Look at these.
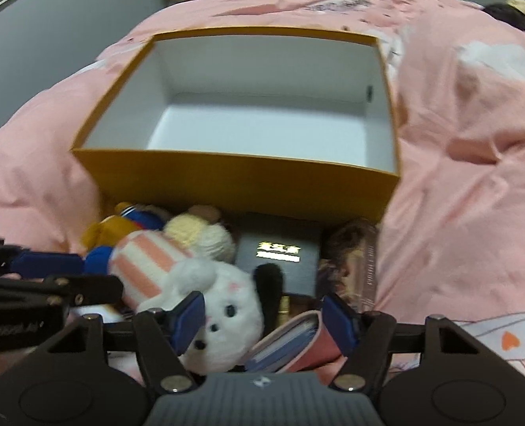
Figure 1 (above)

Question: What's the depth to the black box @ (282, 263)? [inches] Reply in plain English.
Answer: Relative to the camera, the black box @ (282, 263) sits at a depth of 10.1 in.

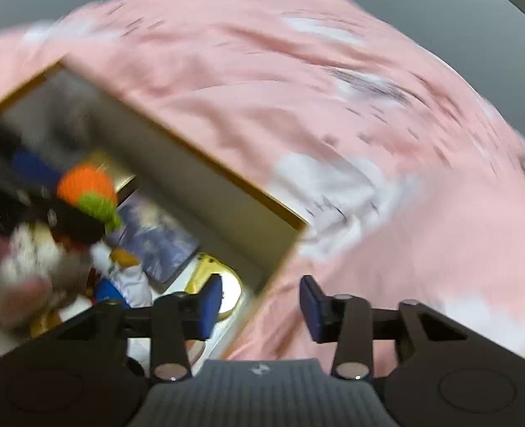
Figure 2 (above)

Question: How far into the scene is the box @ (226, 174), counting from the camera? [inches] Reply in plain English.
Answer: The box @ (226, 174) lies at roughly 9.0 in from the camera.

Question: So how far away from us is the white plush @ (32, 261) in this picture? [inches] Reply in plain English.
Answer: The range from the camera to the white plush @ (32, 261) is 7.6 in.

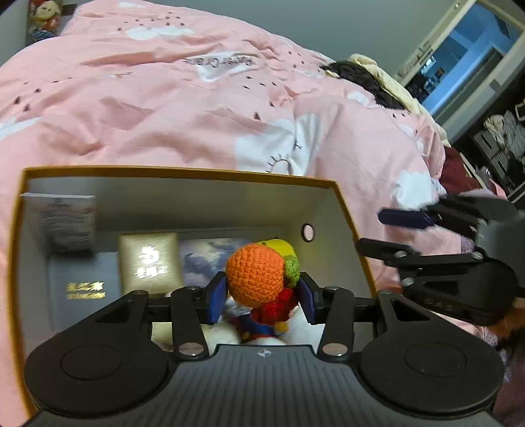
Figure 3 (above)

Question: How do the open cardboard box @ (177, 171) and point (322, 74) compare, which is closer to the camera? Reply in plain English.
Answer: Comparing the open cardboard box @ (177, 171) and point (322, 74), the smaller distance from the camera belongs to the open cardboard box @ (177, 171).

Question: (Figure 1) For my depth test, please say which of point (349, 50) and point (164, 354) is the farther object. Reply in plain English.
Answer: Measured from the camera, the farther of point (349, 50) and point (164, 354) is point (349, 50).

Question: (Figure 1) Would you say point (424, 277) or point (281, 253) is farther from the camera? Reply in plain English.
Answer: Between point (281, 253) and point (424, 277), the one that lies farther from the camera is point (281, 253).

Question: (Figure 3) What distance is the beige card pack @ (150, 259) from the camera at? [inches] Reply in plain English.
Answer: From where the picture was taken, the beige card pack @ (150, 259) is about 7.7 in away.

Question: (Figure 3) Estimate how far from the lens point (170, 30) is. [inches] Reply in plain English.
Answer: The depth of point (170, 30) is 18.0 in.

